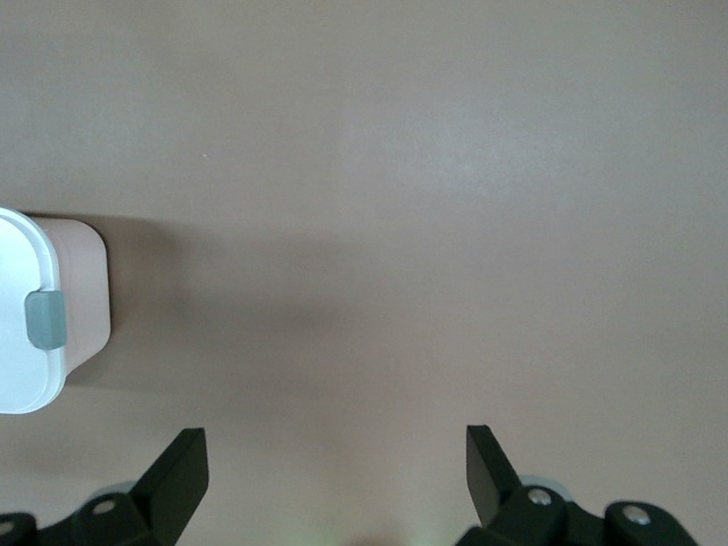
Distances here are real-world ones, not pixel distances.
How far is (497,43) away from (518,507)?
56.6 centimetres

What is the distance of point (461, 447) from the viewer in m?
0.65

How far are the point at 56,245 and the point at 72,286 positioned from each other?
0.05 metres

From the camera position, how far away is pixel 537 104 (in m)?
0.55

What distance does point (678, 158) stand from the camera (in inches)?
21.69

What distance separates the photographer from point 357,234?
594mm

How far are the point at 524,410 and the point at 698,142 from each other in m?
0.41

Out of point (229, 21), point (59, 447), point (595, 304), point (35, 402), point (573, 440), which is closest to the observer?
point (35, 402)

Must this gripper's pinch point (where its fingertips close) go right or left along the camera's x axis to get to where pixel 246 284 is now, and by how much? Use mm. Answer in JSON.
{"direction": "left", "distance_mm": 158}

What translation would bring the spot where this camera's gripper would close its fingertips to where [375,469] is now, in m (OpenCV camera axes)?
(0.025, 0.233, 0.497)

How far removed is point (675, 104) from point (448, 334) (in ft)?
1.33

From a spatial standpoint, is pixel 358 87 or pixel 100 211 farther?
pixel 100 211

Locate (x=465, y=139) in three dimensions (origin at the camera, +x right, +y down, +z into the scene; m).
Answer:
(0.127, -0.173, 0.562)

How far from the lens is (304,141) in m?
0.57

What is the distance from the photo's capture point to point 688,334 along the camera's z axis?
1.948 feet

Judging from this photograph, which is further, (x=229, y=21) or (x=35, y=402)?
(x=229, y=21)

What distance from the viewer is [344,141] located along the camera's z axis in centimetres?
57.1

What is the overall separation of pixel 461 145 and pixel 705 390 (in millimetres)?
482

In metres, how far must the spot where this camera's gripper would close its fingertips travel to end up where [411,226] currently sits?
0.45

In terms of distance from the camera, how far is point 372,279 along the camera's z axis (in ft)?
1.98

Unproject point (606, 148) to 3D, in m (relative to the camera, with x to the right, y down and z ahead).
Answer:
(0.304, -0.160, 0.554)

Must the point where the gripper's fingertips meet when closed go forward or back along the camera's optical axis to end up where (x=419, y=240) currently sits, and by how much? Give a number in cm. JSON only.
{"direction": "forward", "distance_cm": 42.7}

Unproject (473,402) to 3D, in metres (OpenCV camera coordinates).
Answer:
(0.153, 0.183, 0.631)

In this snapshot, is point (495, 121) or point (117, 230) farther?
point (117, 230)

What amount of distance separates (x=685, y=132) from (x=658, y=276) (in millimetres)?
185

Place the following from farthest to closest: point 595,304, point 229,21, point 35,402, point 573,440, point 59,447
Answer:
point 59,447 > point 573,440 > point 595,304 > point 229,21 > point 35,402

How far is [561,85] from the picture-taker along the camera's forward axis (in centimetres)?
54.3
